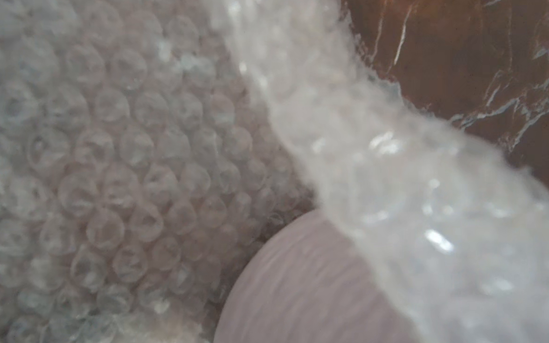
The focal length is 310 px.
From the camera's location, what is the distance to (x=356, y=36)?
12.3 cm

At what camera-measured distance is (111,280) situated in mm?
85

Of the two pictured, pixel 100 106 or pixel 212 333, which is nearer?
pixel 100 106

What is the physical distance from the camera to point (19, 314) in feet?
0.238

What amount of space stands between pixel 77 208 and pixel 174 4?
0.058 meters

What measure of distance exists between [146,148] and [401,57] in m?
0.104

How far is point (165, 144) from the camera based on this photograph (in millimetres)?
89

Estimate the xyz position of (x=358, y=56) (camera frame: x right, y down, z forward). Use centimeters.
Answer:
(2.9, -3.8, 12.5)

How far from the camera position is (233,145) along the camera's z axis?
0.332 ft

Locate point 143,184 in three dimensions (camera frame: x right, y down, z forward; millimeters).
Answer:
(-38, 3, 87)

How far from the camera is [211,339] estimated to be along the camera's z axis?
0.105 metres

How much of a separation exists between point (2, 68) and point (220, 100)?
0.182 ft

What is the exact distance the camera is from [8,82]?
0.068m

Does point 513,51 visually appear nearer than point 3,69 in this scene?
No

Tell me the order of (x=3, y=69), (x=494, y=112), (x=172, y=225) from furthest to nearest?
1. (x=494, y=112)
2. (x=172, y=225)
3. (x=3, y=69)

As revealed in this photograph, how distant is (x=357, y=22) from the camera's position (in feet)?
0.401

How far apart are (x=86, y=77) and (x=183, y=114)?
0.027 metres

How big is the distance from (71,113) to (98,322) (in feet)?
0.188

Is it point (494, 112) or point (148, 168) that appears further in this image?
point (494, 112)

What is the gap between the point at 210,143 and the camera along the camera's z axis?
0.317ft

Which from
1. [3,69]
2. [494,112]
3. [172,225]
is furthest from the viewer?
[494,112]

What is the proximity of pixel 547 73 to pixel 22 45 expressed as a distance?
238 millimetres

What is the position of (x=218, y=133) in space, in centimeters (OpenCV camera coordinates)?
(-1.8, -1.1, 9.8)
